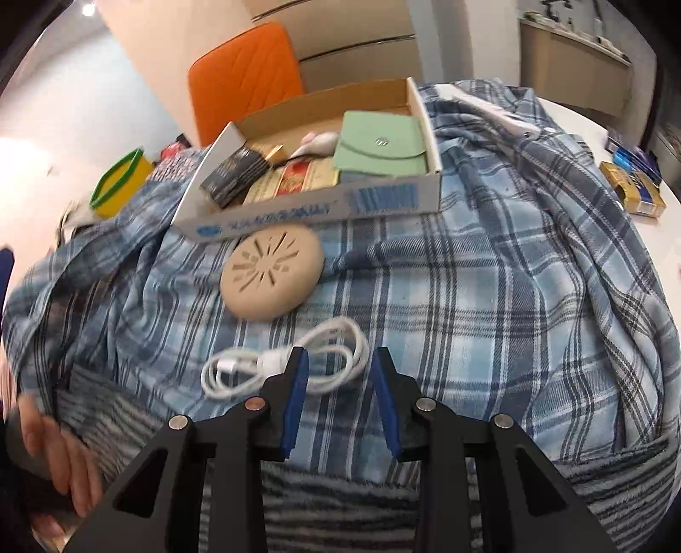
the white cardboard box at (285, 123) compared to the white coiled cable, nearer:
The white coiled cable
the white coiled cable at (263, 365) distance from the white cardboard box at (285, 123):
30 centimeters
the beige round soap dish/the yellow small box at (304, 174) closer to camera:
The beige round soap dish
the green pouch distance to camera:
18 centimeters
